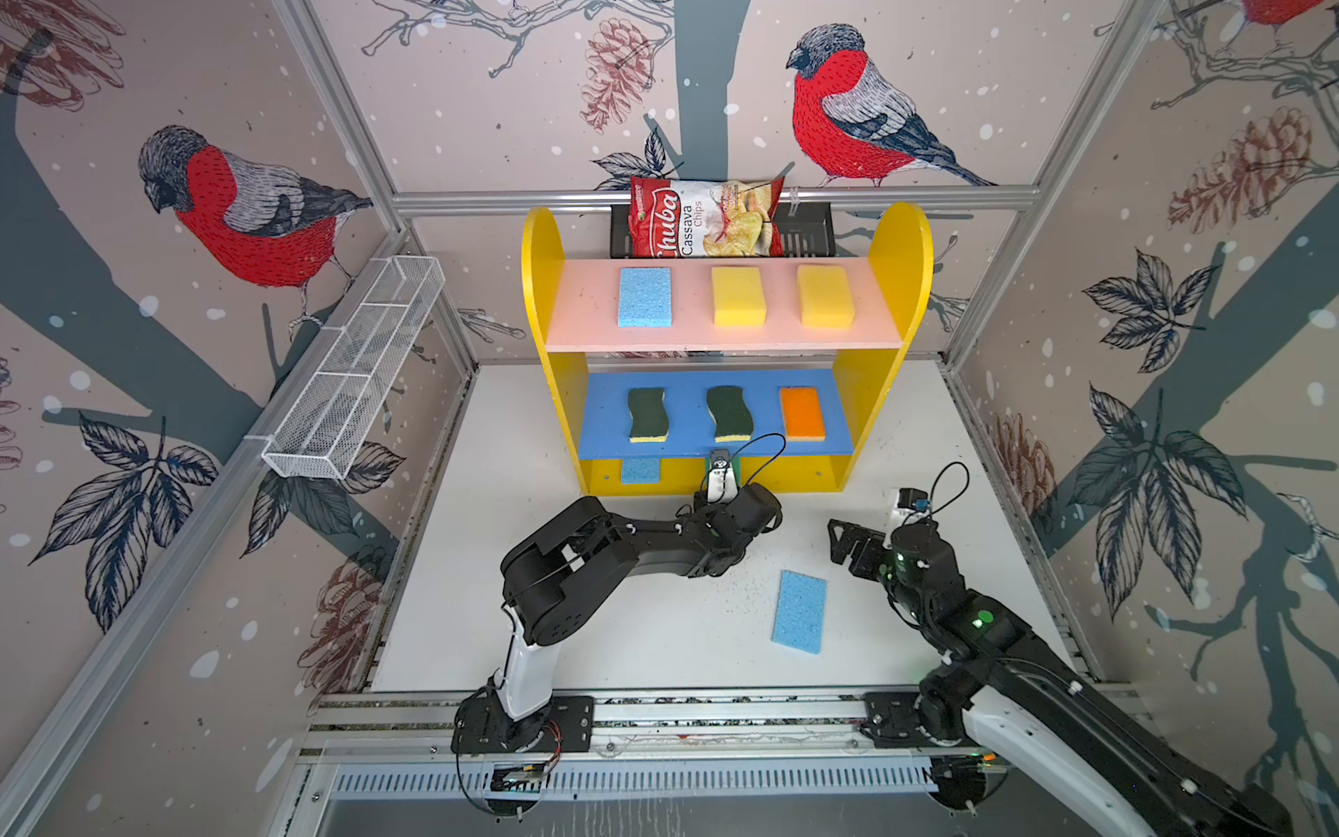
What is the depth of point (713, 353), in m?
1.269
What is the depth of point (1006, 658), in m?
0.542
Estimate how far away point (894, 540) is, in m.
0.635
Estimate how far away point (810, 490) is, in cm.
99.4
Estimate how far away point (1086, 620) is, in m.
0.878
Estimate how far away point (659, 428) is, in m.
0.905
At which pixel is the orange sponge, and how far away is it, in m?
(803, 409), 0.933 m
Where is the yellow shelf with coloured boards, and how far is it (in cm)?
(654, 369), 125.5 cm
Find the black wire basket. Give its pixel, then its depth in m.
(810, 232), 0.956 m
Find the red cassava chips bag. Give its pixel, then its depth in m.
(669, 218), 0.890 m
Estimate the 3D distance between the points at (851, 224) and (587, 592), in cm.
85.8
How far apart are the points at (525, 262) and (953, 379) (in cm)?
107.4
